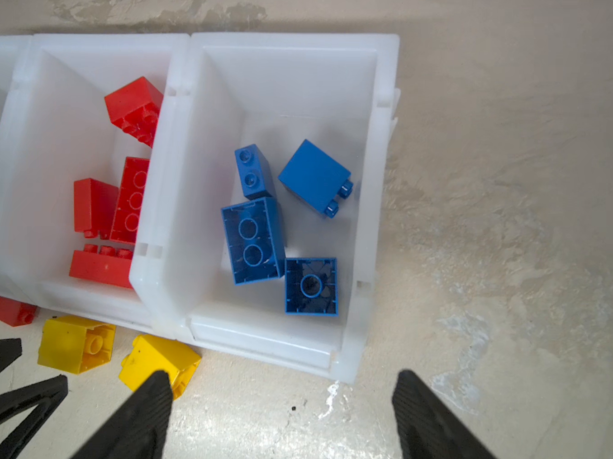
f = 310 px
Is the blue studded plastic brick at x=253, y=227 left or right of the gripper, and by how much?
Left: 0.021 meters.
What's the planar correction from the current tool axis to the smaller slope-topped blue brick at x=313, y=175?
Right: 0.019 meters / up: 0.022 meters.
how much further does the gripper need to advance to be level with the smaller slope-topped blue brick at x=313, y=175
0.132 meters.
Please estimate how far the blue studded plastic brick at x=253, y=227 lies ahead of the gripper tips along its pointing axis.
0.114 meters.
